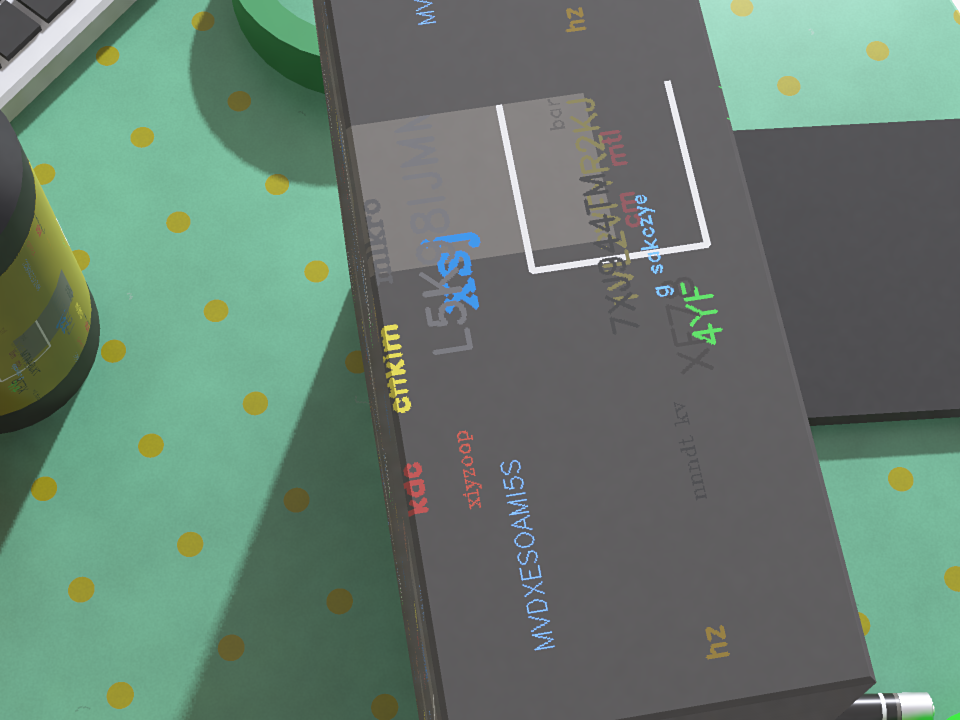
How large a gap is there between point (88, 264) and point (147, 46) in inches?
3.33

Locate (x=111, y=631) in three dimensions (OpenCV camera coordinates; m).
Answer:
(-0.111, 0.081, 0.510)

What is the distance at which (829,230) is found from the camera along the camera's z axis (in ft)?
1.823

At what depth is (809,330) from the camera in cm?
54.2

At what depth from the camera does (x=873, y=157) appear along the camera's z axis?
22.30 inches

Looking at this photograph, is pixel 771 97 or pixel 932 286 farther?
pixel 771 97

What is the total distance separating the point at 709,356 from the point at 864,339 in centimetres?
32.7

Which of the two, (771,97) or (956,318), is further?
(771,97)

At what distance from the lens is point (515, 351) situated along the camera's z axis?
8.96 inches

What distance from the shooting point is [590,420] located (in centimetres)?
22.4

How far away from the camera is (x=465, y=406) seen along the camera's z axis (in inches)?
8.84

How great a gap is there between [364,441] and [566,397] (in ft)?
1.029

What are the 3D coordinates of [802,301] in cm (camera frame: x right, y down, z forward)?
(10.3, -1.9, 54.6)

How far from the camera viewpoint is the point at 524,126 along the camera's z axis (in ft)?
0.790

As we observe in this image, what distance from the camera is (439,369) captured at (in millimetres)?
226

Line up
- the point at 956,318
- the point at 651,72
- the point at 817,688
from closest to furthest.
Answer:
the point at 817,688, the point at 651,72, the point at 956,318

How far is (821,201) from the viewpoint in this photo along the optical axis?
560 mm

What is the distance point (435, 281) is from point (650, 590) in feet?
0.167

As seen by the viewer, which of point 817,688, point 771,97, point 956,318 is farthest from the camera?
point 771,97

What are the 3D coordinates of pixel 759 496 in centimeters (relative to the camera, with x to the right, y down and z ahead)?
(3.6, 1.8, 22.0)

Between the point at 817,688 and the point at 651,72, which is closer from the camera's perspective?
the point at 817,688

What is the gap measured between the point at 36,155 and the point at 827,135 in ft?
0.870

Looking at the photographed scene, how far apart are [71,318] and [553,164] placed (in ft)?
0.995
